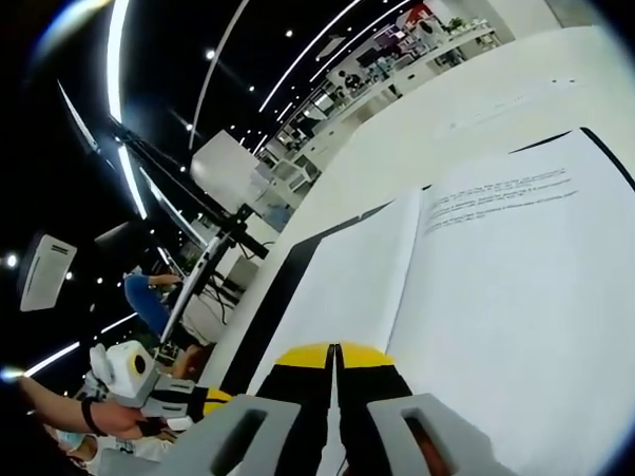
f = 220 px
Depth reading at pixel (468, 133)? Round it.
approx. 0.2 meters
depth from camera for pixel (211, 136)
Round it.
approx. 4.4 meters
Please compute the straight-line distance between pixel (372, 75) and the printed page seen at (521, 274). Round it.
approx. 5.9 meters
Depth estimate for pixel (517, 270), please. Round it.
approx. 0.1 meters
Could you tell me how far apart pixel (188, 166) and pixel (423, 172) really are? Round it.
approx. 5.3 meters
